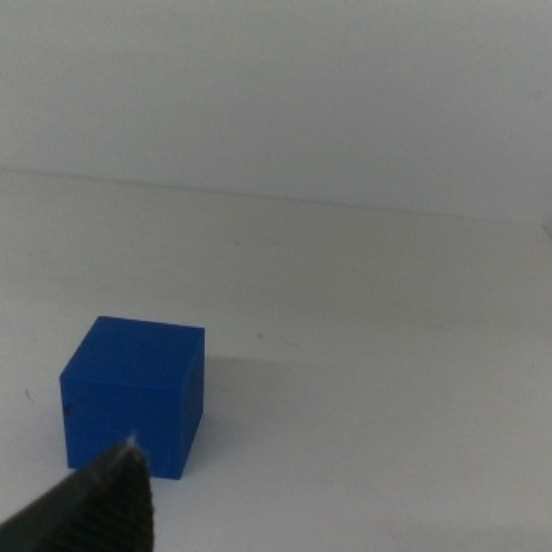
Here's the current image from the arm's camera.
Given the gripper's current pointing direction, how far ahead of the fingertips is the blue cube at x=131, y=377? The approach-axis offset between the TCP and the blue cube at x=131, y=377 is 18.4 centimeters.
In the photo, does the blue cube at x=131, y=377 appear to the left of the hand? Yes
